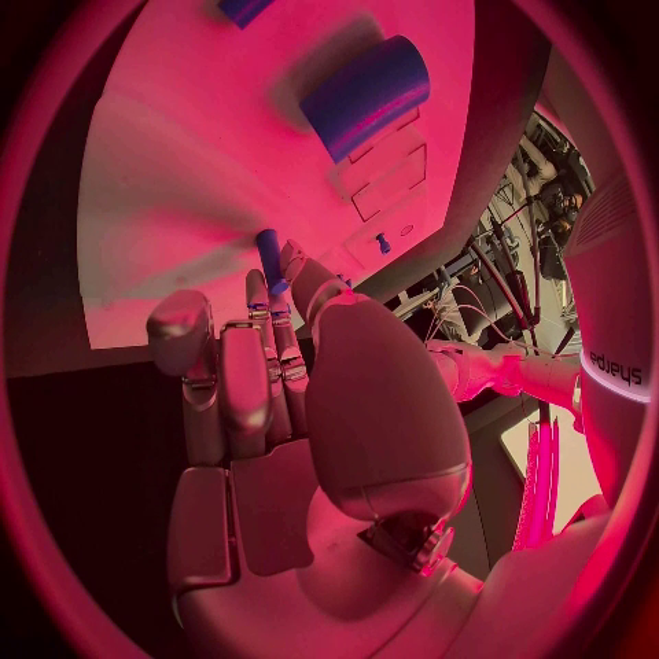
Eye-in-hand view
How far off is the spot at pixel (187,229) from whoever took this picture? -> 9.5 cm.
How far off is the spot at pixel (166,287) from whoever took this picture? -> 12.0 cm.
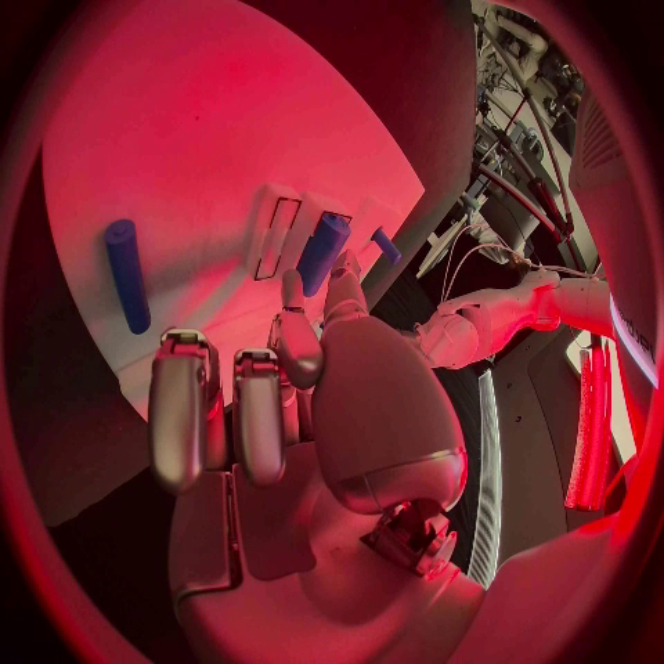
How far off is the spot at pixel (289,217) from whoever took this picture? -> 11.0 cm.
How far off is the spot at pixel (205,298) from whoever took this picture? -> 11.9 cm.
